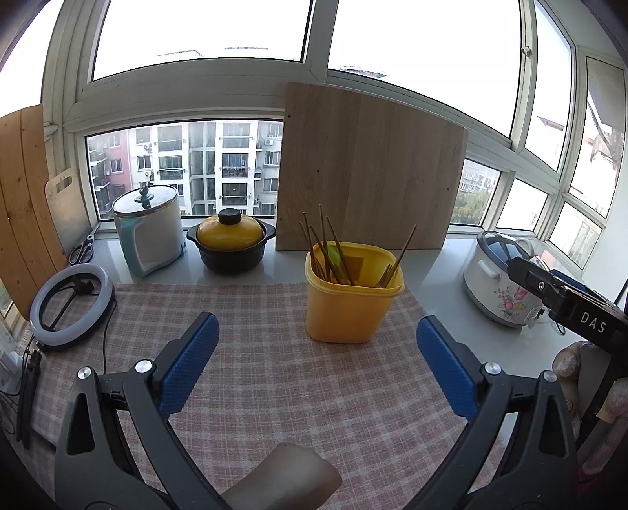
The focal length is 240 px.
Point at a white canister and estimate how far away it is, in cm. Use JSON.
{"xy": [147, 215], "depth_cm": 39.6}
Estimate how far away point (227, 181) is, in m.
0.624
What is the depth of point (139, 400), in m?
0.048
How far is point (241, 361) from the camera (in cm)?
33.5
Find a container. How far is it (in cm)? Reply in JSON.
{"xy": [343, 314], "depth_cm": 33.9}
